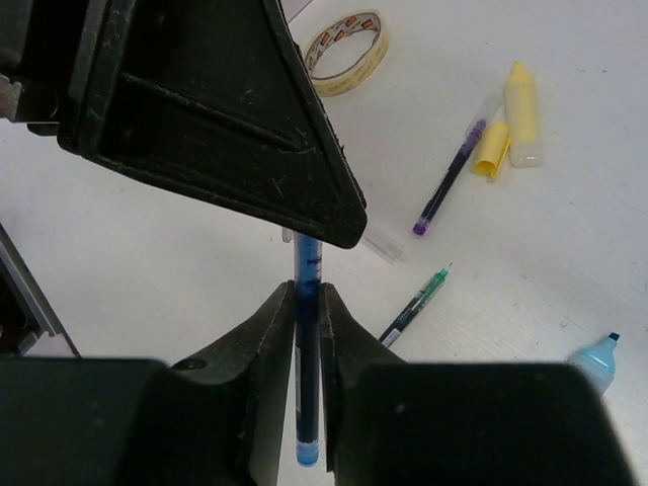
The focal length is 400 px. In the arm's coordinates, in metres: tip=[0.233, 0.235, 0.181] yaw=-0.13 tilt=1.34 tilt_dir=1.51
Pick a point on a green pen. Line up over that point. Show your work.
Green pen: at (428, 291)
Going straight down, the gripper lands at: (307, 293)
Gap right in the image ≈ 0.040 m
Gap up in the image ≈ 0.049 m
Image right, in the arm's axes = (cos(yaw), sin(yaw)) = (cos(-0.13), sin(-0.13)) = (0.992, -0.130)
Image up, in the arm's axes = (-sin(yaw), cos(yaw)) = (0.130, 0.992)
Move = gap right × image right + gap up × image up = 0.040 × (0.992, -0.130) + 0.049 × (0.130, 0.992) = (0.046, 0.043) m
New position = tip + move = (0.233, 0.235) + (0.046, 0.043) = (0.279, 0.278) m
Distance to move = √(0.046² + 0.043²) = 0.063 m
Lined up to begin with (within 0.02 m)? 0.063 ≥ 0.02, so no
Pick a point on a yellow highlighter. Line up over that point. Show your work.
Yellow highlighter: at (520, 98)
Going straight down, the gripper lands at: (307, 293)
Gap right in the image ≈ 0.130 m
Gap up in the image ≈ 0.201 m
Image right, in the arm's axes = (cos(yaw), sin(yaw)) = (cos(-0.13), sin(-0.13)) = (0.992, -0.130)
Image up, in the arm's axes = (-sin(yaw), cos(yaw)) = (0.130, 0.992)
Move = gap right × image right + gap up × image up = 0.130 × (0.992, -0.130) + 0.201 × (0.130, 0.992) = (0.155, 0.182) m
New position = tip + move = (0.233, 0.235) + (0.155, 0.182) = (0.388, 0.417) m
Distance to move = √(0.155² + 0.182²) = 0.239 m
Lined up to begin with (within 0.02 m)? 0.239 ≥ 0.02, so no
